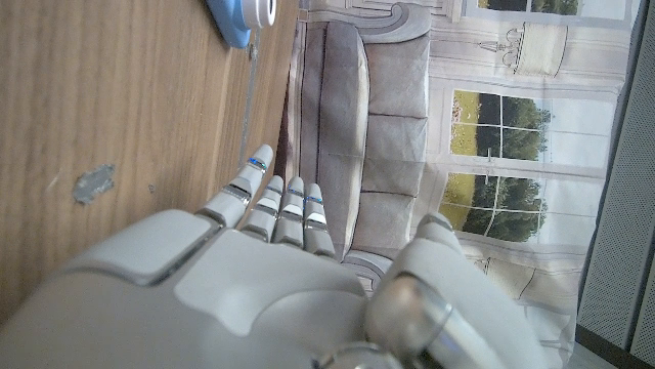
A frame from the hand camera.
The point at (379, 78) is 8.9 inches above the table.
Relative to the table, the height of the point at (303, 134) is 2.3 inches.
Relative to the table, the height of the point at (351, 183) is 8.2 inches.
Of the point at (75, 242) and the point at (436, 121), the point at (75, 242) is lower.
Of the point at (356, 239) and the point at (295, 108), the point at (295, 108) is lower.
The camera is 4.6 inches above the table.
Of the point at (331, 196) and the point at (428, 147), the point at (428, 147) is higher.
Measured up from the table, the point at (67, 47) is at 0.0 inches.
